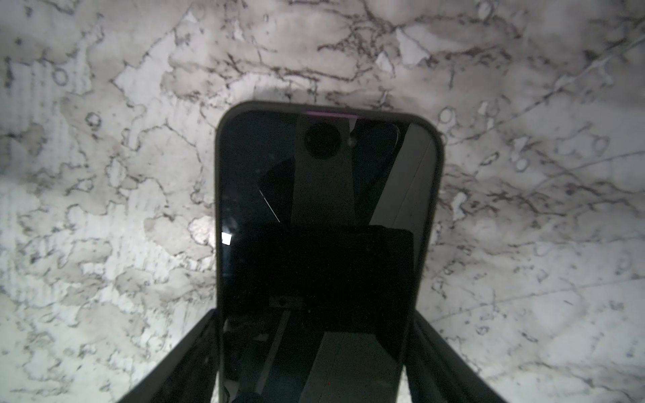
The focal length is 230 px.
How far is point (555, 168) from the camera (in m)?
0.09
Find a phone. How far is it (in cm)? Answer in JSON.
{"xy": [319, 290], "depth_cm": 8.5}
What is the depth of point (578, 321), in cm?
9.9
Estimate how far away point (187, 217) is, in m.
0.09
